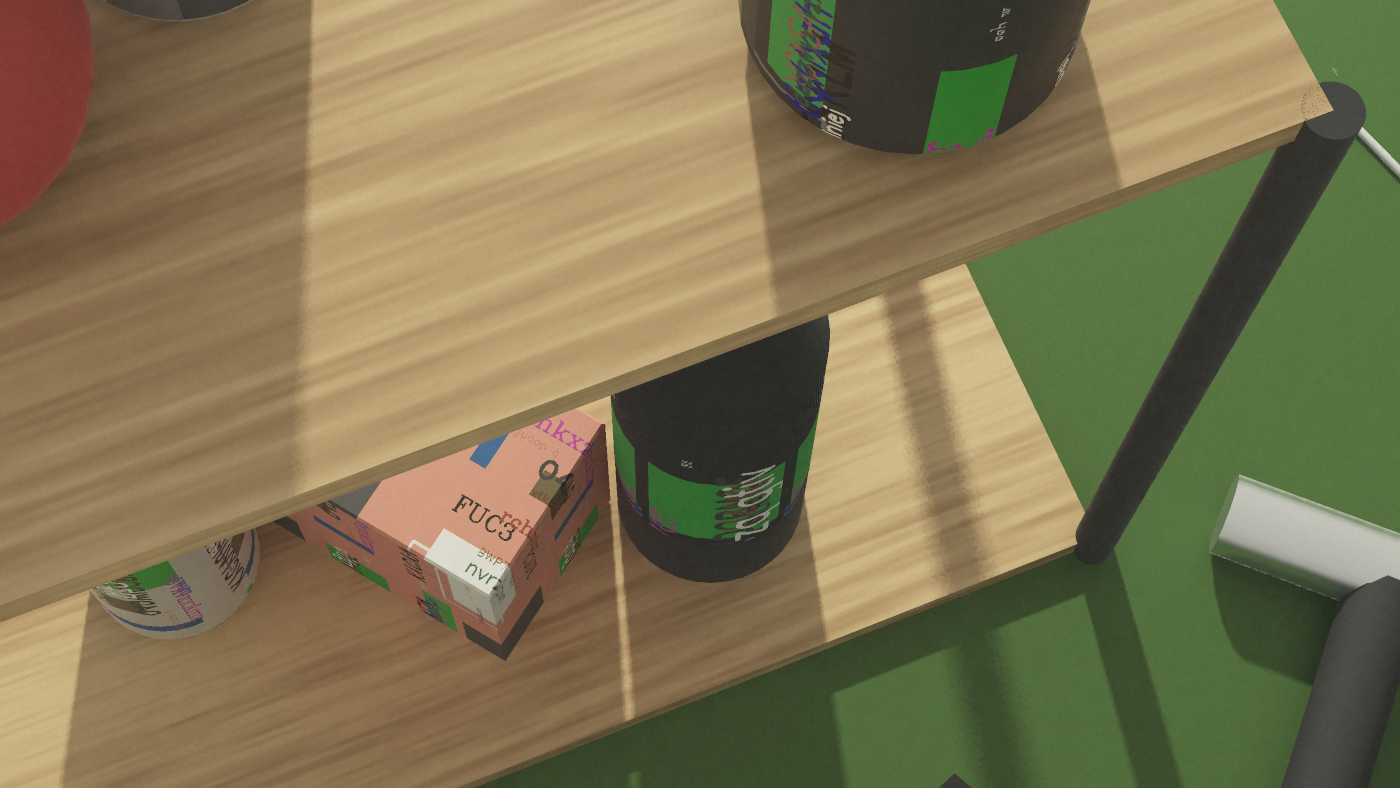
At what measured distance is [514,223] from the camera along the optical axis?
491 mm

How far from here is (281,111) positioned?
49.9 centimetres

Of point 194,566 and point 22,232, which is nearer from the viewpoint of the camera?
point 22,232

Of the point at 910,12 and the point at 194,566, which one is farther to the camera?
the point at 194,566

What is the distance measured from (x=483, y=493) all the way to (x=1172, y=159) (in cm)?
27.3

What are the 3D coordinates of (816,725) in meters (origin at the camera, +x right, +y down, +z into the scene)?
(0.037, 0.104, 0.766)

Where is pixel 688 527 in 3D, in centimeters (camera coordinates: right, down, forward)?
(-0.3, 4.0, 72.1)

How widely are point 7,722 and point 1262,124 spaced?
445 mm

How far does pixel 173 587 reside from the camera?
713 mm

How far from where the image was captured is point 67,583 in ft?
1.53

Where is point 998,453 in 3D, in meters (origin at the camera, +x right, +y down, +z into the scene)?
(0.097, 0.019, 0.789)

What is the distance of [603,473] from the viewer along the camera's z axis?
0.75m

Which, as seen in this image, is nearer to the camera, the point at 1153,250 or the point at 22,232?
the point at 22,232

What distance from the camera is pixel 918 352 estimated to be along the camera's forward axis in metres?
0.80

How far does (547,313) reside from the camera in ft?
1.59

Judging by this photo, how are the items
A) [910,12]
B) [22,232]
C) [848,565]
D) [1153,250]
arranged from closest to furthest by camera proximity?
1. [910,12]
2. [22,232]
3. [848,565]
4. [1153,250]

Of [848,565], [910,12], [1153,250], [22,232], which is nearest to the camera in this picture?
[910,12]

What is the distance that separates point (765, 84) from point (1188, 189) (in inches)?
14.36

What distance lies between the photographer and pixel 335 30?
506 millimetres

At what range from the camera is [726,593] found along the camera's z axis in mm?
772

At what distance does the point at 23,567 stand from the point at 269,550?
1.020 feet

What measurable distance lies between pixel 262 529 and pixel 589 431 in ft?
0.42

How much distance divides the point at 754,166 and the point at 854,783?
1.033 feet
